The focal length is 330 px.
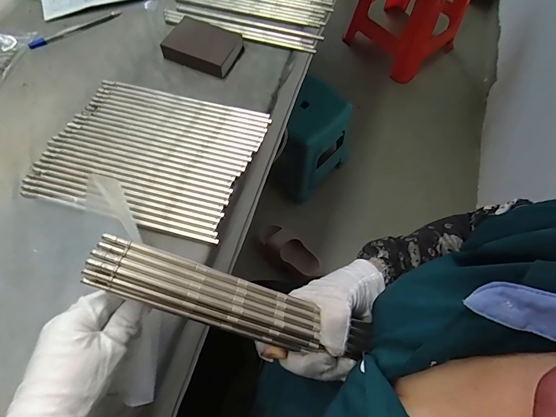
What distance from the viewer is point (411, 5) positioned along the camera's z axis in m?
1.852

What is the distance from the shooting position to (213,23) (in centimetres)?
52.3

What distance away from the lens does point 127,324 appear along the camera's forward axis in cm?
25.7

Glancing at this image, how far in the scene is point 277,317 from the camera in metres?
0.262

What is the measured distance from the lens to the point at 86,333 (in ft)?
0.764

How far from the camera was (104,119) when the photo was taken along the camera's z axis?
1.420ft

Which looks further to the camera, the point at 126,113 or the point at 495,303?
the point at 126,113

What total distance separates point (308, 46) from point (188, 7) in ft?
0.699

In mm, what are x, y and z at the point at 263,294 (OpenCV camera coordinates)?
(-12, 70, 270)

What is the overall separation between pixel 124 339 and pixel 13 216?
0.241m

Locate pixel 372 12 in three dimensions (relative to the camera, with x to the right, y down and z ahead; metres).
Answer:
(0.524, -1.086, 1.844)

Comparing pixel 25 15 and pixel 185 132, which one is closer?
pixel 185 132

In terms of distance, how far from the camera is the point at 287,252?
105.2 centimetres

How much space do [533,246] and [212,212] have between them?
289 millimetres

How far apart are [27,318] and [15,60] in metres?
0.382

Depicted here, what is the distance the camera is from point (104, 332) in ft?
0.802

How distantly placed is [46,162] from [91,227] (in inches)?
4.55

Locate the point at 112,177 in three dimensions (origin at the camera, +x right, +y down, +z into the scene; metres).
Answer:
(-0.196, -0.037, 0.394)

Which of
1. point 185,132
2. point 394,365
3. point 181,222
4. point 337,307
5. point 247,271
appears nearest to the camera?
point 394,365

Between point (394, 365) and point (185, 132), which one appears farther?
point (185, 132)

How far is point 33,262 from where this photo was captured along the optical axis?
356mm

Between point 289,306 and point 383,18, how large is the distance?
2057mm

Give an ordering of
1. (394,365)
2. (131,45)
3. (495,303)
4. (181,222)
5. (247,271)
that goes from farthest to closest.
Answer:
(247,271)
(131,45)
(181,222)
(394,365)
(495,303)
